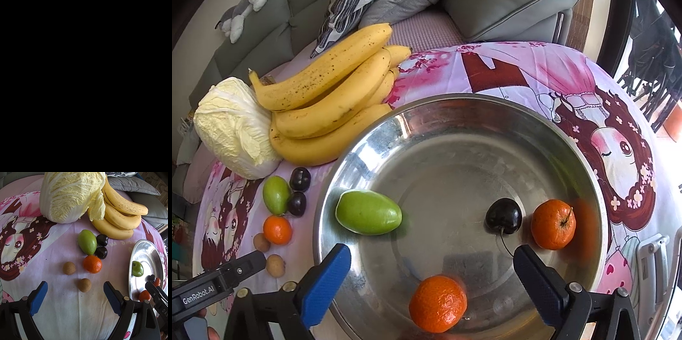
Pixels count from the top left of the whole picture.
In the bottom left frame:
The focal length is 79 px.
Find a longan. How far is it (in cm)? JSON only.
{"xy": [84, 285], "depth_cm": 13.7}
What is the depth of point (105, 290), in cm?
10.5
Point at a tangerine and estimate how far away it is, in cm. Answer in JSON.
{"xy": [92, 264], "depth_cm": 13.8}
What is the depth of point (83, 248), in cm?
15.3
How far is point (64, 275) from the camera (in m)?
0.15
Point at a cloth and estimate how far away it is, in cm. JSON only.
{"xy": [52, 307], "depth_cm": 13.4}
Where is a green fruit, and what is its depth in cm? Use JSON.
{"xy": [87, 242], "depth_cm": 14.7}
